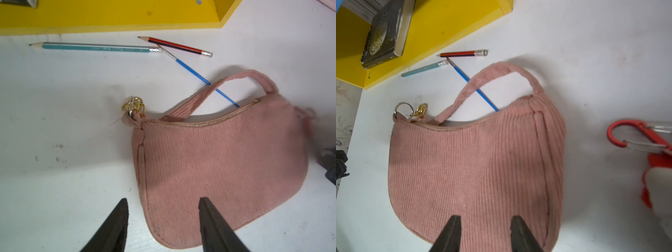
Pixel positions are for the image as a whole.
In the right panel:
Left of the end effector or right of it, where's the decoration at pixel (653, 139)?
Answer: right
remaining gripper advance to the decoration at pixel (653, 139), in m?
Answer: 0.033
